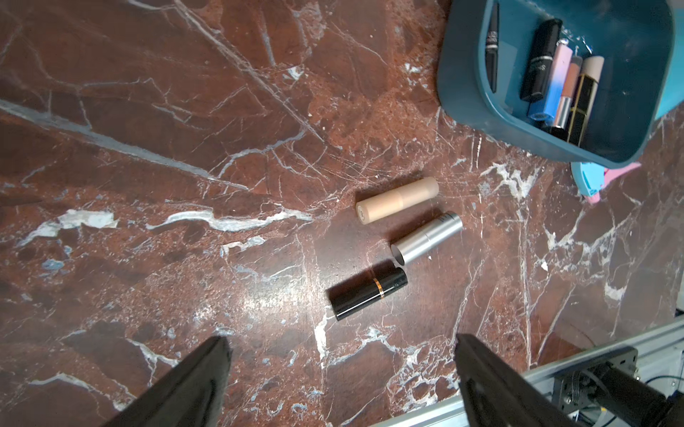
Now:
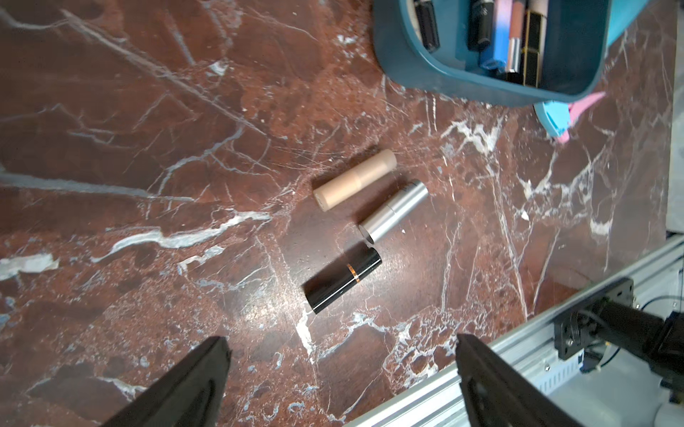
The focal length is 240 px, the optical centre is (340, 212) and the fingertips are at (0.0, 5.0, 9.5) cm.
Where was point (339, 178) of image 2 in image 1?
[383, 196]
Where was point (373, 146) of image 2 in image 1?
[418, 171]
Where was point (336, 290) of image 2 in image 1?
[360, 301]
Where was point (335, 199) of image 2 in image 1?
[376, 215]
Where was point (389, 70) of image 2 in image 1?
[446, 103]
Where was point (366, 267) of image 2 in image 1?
[392, 285]
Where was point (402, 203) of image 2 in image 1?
[436, 231]
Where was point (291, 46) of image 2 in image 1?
[362, 65]
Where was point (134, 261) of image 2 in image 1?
[183, 235]
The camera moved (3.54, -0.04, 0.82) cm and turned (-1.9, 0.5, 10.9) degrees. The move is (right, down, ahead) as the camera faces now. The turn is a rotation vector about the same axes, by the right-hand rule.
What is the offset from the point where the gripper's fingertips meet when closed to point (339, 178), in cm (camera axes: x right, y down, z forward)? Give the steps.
Same point in image 1: (383, 196)
Lens distortion: small
Corrected for the turn = (383, 196) rotated by (1.9, -0.5, -10.9) degrees = (376, 180)
Disparity in x = 376 - 339 = 37 px
Pixels from centre = 376 - 340 = 36 px
Depth = (focal length × move right - pixels from centre × move ahead) / disparity = (240 × 3.54 - 36 × 0.82) / 37 = (849.6 - 29.52) / 37 = 820.08 / 37 = 22.2 cm
Right of the camera ≈ -0.1 cm
Down from the camera ≈ -2.9 cm
From the fingertips = (right, down, depth) - fingertips = (-0.1, -2.9, 22.2) - (0.0, 5.0, 9.5) = (-0.1, -7.9, 12.7) cm
Between the fingers? no
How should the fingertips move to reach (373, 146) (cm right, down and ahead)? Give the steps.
Same point in image 1: (418, 171)
Lens distortion: small
Corrected for the turn = (418, 171) rotated by (1.9, -0.5, -10.9) degrees = (406, 149)
Disparity in x = 406 - 373 = 33 px
Pixels from centre = 406 - 340 = 66 px
Depth = (focal length × move right - pixels from centre × move ahead) / disparity = (240 × 3.54 - 66 × 0.82) / 33 = (849.6 - 54.12) / 33 = 795.48 / 33 = 24.1 cm
Right of the camera ≈ 3.4 cm
Down from the camera ≈ -6.2 cm
From the fingertips = (right, down, depth) - fingertips = (3.4, -6.2, 24.1) - (0.0, 5.0, 9.5) = (3.4, -11.2, 14.6) cm
Between the fingers? no
